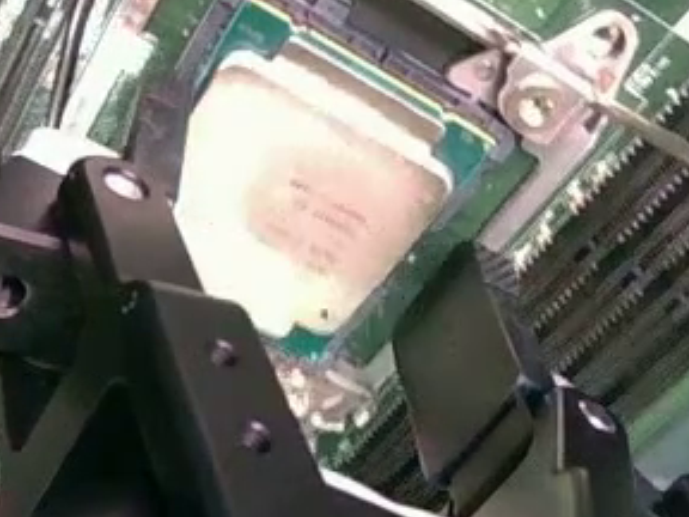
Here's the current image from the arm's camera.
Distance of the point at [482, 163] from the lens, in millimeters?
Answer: Around 153 millimeters.
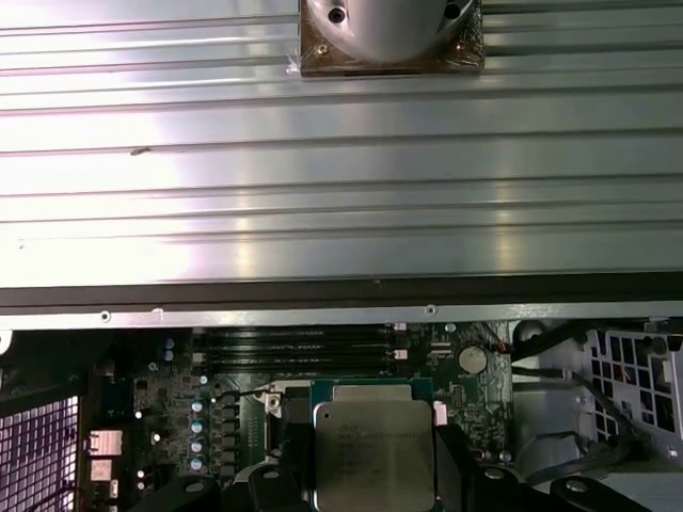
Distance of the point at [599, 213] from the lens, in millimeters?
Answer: Around 349 millimeters.
